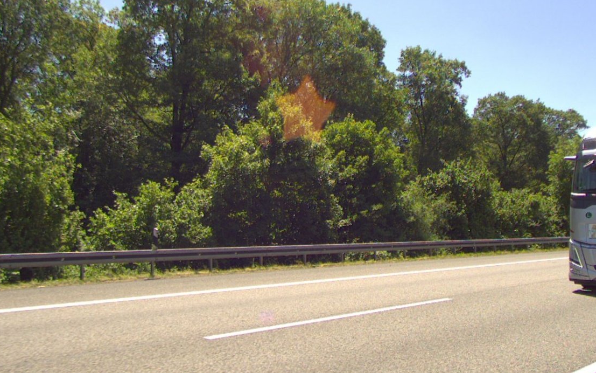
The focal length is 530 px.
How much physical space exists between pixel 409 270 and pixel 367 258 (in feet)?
14.5

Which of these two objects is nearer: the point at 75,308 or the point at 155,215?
the point at 75,308

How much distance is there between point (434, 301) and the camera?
33.0ft

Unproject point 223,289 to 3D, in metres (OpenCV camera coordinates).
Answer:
(-1.60, 2.13, 11.30)

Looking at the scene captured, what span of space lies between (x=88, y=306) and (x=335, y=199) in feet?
55.9

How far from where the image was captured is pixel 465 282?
1330 centimetres

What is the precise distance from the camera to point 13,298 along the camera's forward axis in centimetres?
958

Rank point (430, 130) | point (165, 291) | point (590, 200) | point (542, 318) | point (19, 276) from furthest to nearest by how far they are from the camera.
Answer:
point (430, 130) → point (19, 276) → point (590, 200) → point (165, 291) → point (542, 318)

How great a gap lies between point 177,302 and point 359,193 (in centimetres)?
1879

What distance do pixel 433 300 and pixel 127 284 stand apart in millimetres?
6663

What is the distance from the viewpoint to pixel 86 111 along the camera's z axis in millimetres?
41811

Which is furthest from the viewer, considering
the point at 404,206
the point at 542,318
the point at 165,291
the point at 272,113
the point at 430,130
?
the point at 430,130

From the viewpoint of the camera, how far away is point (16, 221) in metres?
15.1

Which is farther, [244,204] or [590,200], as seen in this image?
[244,204]

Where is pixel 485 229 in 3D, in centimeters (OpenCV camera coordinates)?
(1157, 257, 3379)

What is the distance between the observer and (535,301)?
10314 millimetres

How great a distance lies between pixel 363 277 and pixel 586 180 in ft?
18.4

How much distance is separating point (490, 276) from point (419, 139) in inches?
2643

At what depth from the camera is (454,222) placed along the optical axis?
32.2 meters

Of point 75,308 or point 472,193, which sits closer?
point 75,308

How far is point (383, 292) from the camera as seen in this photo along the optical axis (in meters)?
11.1

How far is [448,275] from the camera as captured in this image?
15136 millimetres

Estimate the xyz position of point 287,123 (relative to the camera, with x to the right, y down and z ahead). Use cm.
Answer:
(-48, -266, 2382)
